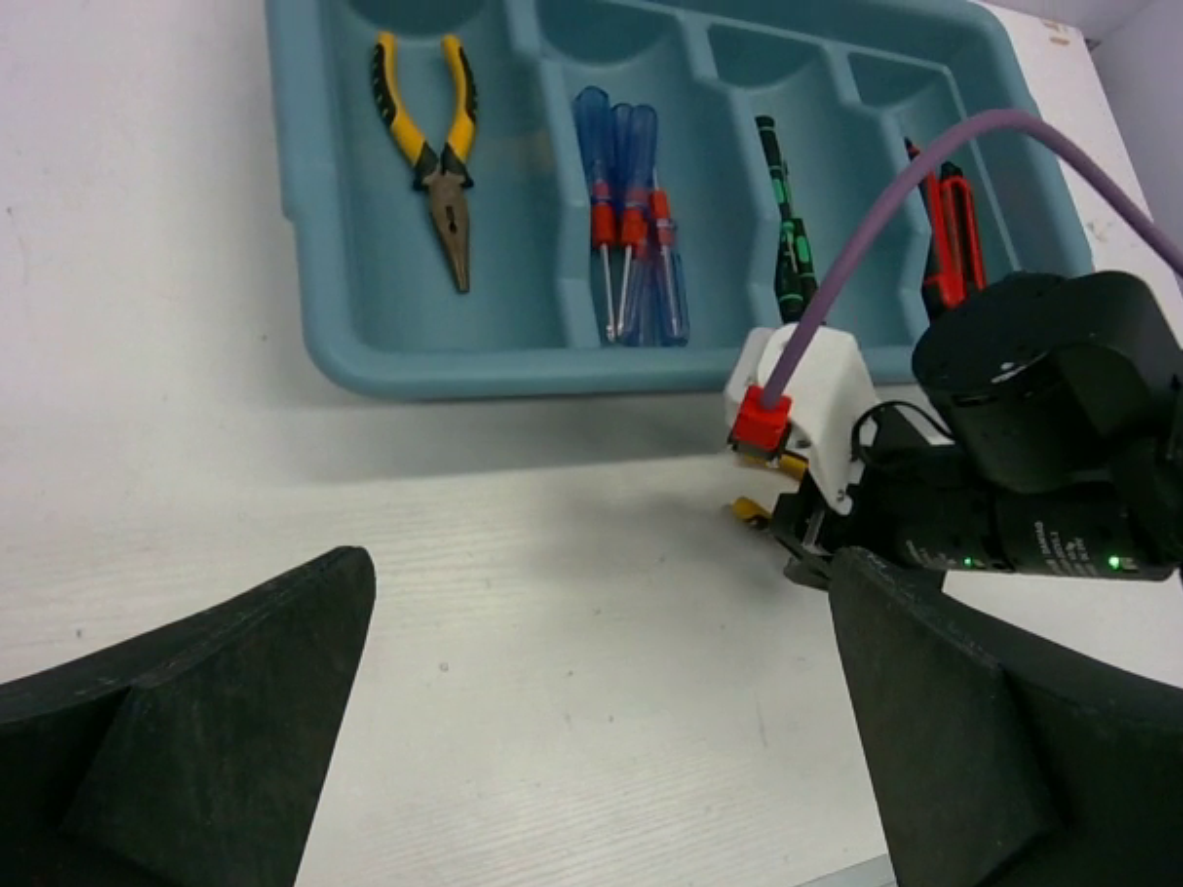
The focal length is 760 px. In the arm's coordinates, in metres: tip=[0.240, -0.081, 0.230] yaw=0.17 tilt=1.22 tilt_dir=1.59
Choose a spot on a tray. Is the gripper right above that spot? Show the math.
Tray: pixel (312, 195)
Going straight down, the gripper lands at: (420, 656)
Gap right in the image: about -0.071 m
Gap up in the image: about 0.178 m
Image right, in the arm's axes = (cos(yaw), sin(yaw)) = (cos(0.17), sin(0.17)) = (0.986, 0.169)
Image up, in the arm's axes = (-sin(yaw), cos(yaw)) = (-0.169, 0.986)
Move = gap right * image right + gap up * image up = -0.071 * (0.986, 0.169) + 0.178 * (-0.169, 0.986) = (-0.100, 0.164) m
Target = tip + move = (0.240, -0.081) + (-0.100, 0.164) = (0.140, 0.083) m
Distance to move = sqrt((-0.100)^2 + 0.164^2) = 0.192 m
Lined up (within 0.02 m)? 0.192 >= 0.02, so no
